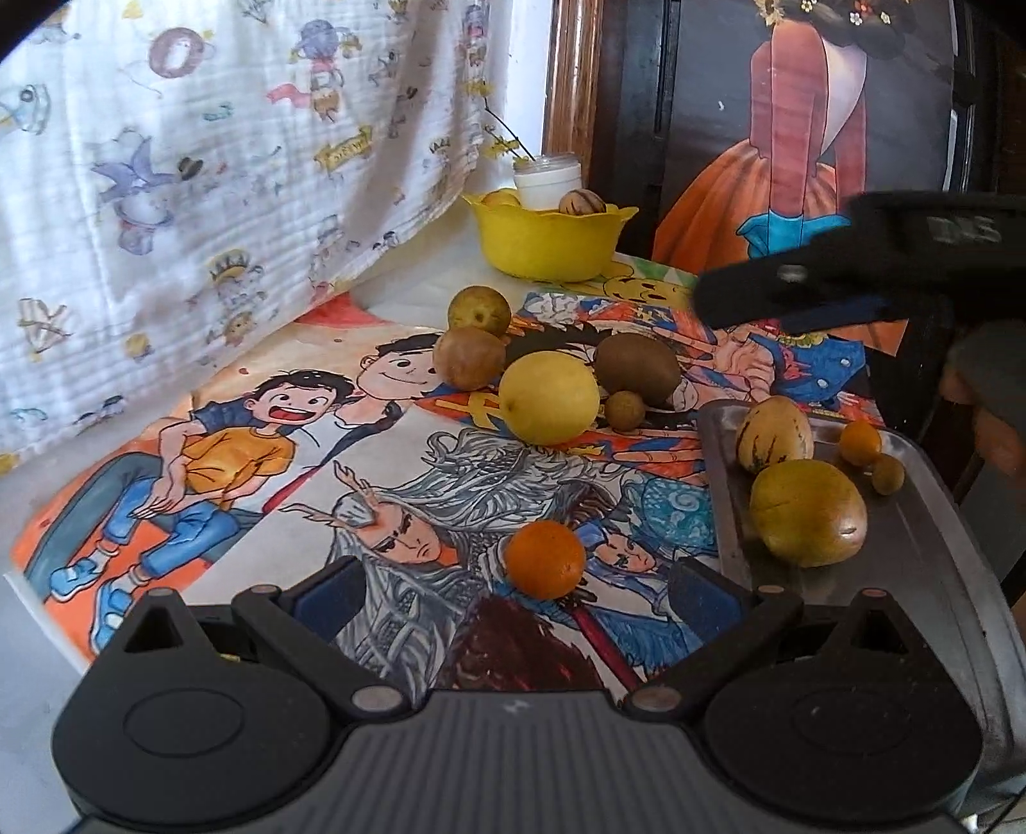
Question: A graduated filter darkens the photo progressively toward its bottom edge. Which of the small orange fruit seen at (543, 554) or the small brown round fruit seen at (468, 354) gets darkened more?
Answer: the small orange fruit

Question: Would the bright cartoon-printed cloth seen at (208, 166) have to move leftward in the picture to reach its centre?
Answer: no

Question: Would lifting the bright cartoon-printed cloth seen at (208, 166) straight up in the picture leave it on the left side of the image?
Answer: yes

